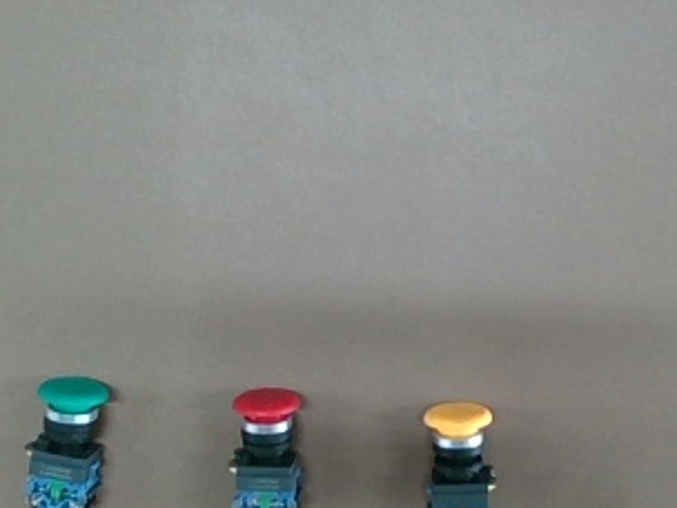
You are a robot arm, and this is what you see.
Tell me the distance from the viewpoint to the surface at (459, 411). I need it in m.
0.487 m.

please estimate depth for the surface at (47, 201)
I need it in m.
0.509 m.

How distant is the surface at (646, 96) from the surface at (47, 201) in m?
0.346 m.

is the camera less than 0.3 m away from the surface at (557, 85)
No.

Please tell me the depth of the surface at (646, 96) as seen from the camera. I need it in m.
0.481 m.

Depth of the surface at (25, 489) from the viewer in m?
0.526 m.

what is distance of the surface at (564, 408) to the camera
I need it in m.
0.499 m.

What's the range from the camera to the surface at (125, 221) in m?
0.507 m.

